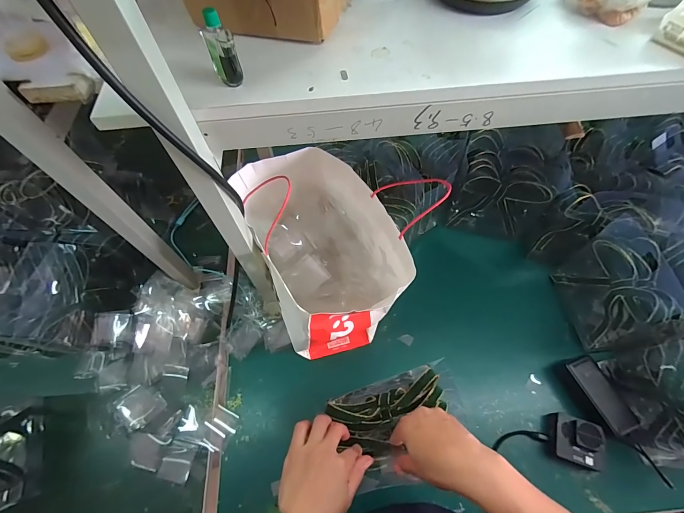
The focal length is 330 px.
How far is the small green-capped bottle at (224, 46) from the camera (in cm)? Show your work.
Opposite edges: (206, 7), (237, 86)
Physical size ≈ 8.4 cm
Apparent size = √((237 − 206)² + (86 − 7)²) = 85 px
Depth = focal length × physical size ÷ apparent size = 330 × 8.4 ÷ 85 = 32.6 cm
